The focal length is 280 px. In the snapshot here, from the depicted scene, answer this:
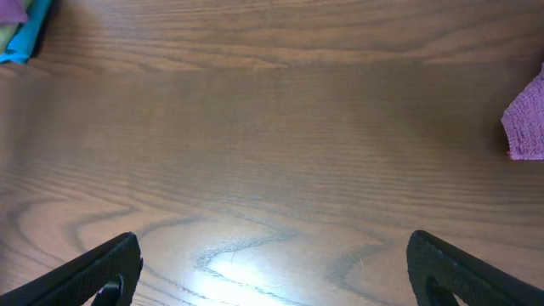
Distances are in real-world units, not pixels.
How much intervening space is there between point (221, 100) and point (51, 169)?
0.875 feet

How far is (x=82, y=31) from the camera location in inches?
16.49

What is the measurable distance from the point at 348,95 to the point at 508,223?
0.580ft

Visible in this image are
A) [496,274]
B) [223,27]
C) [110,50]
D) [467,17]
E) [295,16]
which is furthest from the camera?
[110,50]

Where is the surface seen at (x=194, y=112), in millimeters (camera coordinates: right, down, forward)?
(-91, -48, 335)

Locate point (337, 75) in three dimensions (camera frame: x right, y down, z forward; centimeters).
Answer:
(7.3, -8.2, 29.4)

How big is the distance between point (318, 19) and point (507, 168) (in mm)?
236

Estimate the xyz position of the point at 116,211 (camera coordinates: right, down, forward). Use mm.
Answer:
(-189, 73, 338)

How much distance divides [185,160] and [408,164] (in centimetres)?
23.9

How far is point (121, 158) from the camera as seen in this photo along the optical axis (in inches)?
13.84

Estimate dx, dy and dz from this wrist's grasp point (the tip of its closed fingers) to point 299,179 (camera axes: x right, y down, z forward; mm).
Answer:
(31, -6, 189)

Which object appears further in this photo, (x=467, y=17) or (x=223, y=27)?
(x=223, y=27)

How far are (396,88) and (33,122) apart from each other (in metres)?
0.50

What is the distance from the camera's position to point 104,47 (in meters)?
0.40

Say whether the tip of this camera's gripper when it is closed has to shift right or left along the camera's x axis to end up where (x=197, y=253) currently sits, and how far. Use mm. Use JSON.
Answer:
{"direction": "left", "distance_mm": 78}

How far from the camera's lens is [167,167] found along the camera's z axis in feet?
1.08

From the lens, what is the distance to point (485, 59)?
10.13 inches

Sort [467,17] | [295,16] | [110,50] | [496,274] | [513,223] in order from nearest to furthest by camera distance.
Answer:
[496,274] < [513,223] < [467,17] < [295,16] < [110,50]

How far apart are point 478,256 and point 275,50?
0.922ft

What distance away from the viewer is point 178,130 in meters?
0.34

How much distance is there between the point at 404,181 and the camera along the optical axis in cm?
25.6

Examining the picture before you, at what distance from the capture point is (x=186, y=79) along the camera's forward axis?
13.69 inches

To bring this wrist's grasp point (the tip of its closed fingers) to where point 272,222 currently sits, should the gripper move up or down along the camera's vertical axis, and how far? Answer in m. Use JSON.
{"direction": "down", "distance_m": 0.037}

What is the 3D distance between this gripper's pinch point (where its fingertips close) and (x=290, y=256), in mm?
190

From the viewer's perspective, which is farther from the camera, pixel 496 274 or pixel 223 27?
pixel 223 27

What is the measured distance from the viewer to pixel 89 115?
38.1 cm

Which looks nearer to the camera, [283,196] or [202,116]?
[283,196]
